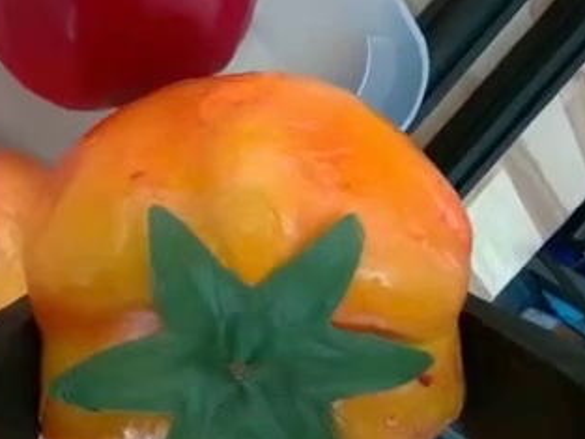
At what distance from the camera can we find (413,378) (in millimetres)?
86

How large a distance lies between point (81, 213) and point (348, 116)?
41 mm

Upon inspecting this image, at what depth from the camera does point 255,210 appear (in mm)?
79

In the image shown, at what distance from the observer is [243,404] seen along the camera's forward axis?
78 mm

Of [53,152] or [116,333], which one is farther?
[53,152]

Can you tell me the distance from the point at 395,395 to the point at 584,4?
0.26m

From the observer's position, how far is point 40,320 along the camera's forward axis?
0.09 m

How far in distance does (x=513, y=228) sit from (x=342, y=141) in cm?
29.5

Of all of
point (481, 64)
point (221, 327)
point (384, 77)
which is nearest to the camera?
point (221, 327)

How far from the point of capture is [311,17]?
21.9 cm

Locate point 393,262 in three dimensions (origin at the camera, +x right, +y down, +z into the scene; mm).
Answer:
(13, 6, 84)

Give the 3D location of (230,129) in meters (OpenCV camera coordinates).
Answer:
(-0.009, -0.012, 0.083)

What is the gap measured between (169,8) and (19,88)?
0.07 m

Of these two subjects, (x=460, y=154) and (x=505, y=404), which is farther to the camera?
(x=460, y=154)

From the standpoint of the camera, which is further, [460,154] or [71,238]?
[460,154]

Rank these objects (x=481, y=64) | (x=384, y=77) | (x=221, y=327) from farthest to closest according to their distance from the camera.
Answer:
(x=481, y=64)
(x=384, y=77)
(x=221, y=327)

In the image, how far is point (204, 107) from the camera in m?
0.09

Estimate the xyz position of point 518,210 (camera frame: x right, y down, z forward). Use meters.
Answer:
(0.120, -0.005, 0.354)

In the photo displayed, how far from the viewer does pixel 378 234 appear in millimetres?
84

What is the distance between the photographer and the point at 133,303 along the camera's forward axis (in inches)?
3.07

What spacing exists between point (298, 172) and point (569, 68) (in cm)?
25.1

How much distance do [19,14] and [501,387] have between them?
105 millimetres

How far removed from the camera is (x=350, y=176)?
8.5 centimetres
